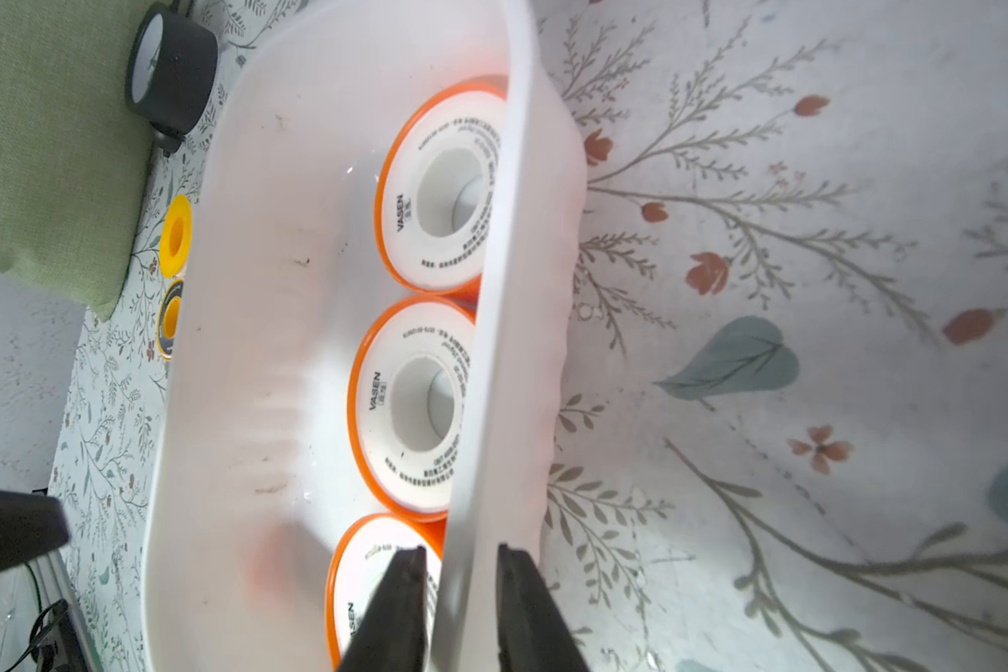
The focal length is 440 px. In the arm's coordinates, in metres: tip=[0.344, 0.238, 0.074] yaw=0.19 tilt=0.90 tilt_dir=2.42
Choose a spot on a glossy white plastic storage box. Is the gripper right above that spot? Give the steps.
Glossy white plastic storage box: at (260, 494)
Where the gripper would land: (461, 578)
Gap right in the picture ≈ -0.152 m
Gap up in the picture ≈ -0.002 m
Picture right, in the arm's axes = (cos(yaw), sin(yaw)) = (cos(0.19), sin(0.19)) = (0.982, 0.189)
Picture up, in the arm's axes = (-sin(yaw), cos(yaw)) = (-0.189, 0.982)
Move = gap right · picture right + gap up · picture up = -0.152 · (0.982, 0.189) + (-0.002) · (-0.189, 0.982) = (-0.149, -0.031) m
New position = tip + move = (0.344, 0.238) + (-0.149, -0.031) = (0.195, 0.207) m
Length of the move = √((-0.149)² + (-0.031)²) = 0.152 m
Lined up (within 0.02 m)? 0.152 ≥ 0.02, so no
